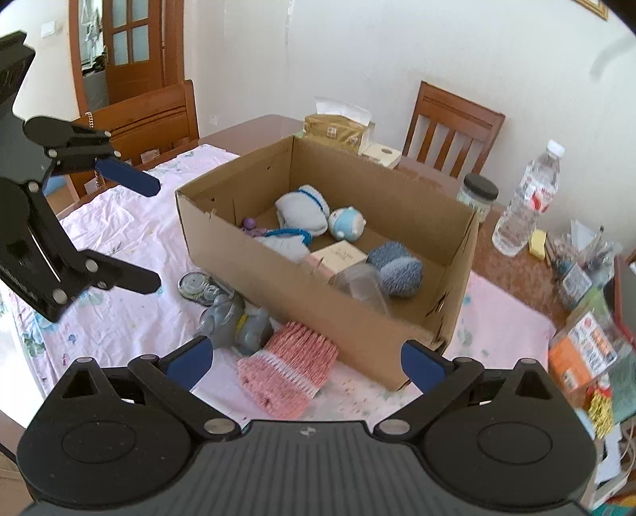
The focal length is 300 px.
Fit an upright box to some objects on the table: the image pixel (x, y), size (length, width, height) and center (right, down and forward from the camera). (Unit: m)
red striped cloth bundle: [284, 376], [0.080, 0.066, 0.034], [-0.026, 0.101, 0.250] m
gray plastic toy: [219, 322], [0.070, 0.037, 0.039], [-0.089, 0.058, 0.278] m
gray plastic toy: [256, 329], [0.037, 0.025, 0.039], [-0.059, 0.075, 0.267] m

